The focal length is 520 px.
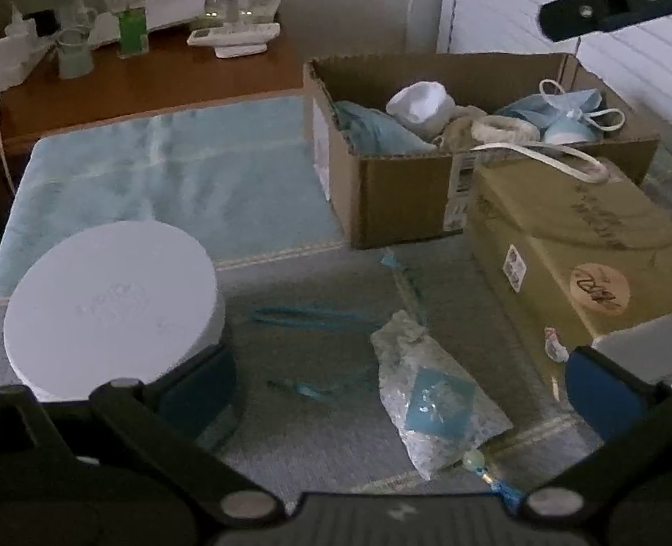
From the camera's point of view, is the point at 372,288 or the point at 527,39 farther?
the point at 527,39

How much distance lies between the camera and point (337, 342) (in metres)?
0.267

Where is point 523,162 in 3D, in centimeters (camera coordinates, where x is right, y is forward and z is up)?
(10.6, 27.8, 6.2)

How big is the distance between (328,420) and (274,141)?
24.6cm

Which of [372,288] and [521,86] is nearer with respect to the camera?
[372,288]

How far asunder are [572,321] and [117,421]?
0.602 feet

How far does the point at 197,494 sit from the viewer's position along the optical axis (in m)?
0.067

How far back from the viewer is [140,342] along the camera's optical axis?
182mm

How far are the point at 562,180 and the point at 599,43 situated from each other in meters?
0.346

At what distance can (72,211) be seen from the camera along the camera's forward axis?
13.51 inches

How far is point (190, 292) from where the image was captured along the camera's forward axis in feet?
0.651

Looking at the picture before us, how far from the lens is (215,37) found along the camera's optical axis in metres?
0.670

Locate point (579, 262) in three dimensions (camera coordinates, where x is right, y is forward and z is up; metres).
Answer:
(0.109, 0.218, 0.004)

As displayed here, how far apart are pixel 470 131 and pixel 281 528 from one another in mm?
341

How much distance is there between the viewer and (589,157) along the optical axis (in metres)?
0.276

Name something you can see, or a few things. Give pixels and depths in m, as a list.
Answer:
- white round lidded container (110, 311): 0.191 m
- tan paper-wrapped box (597, 262): 0.218 m
- open cardboard box (408, 206): 0.294 m
- patterned blue-and-white sachet (436, 402): 0.215 m

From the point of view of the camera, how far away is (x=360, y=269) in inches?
11.97

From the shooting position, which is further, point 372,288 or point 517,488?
point 372,288
